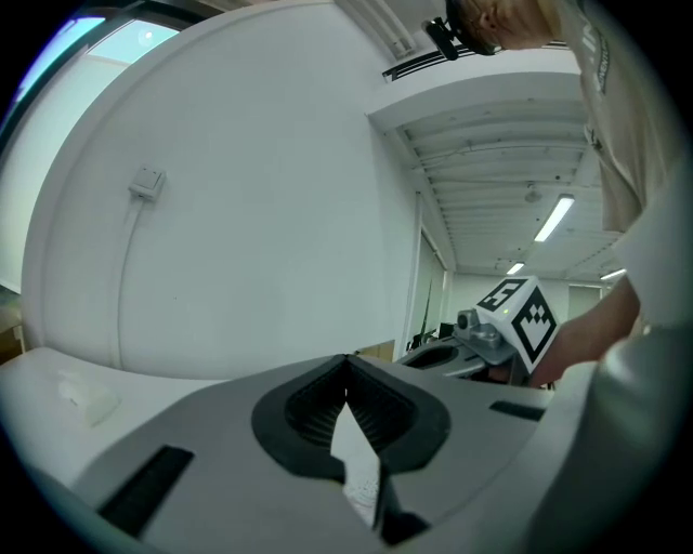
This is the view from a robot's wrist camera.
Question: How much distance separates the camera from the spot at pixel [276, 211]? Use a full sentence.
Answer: The spot at pixel [276, 211] lies at roughly 54.1 cm from the camera.

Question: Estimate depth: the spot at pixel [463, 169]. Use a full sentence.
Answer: From where the picture was taken, the spot at pixel [463, 169] is about 139.8 cm away.

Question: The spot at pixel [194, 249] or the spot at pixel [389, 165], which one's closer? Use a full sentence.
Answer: Of the spot at pixel [389, 165] and the spot at pixel [194, 249], the one in front from the camera's view is the spot at pixel [194, 249].

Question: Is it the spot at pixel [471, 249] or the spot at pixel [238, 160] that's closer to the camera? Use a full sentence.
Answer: Looking at the spot at pixel [471, 249] and the spot at pixel [238, 160], what sits nearer the lens is the spot at pixel [238, 160].

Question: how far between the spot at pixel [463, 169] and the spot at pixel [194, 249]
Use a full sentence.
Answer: The direct distance between the spot at pixel [463, 169] and the spot at pixel [194, 249] works out to 232.1 cm.

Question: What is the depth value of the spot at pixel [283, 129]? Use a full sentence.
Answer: Along the camera's viewing axis, the spot at pixel [283, 129] is 50.1 cm out.

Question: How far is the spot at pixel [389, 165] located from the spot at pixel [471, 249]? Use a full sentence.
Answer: The real-world distance between the spot at pixel [389, 165] and the spot at pixel [471, 249] is approximately 325.5 cm.

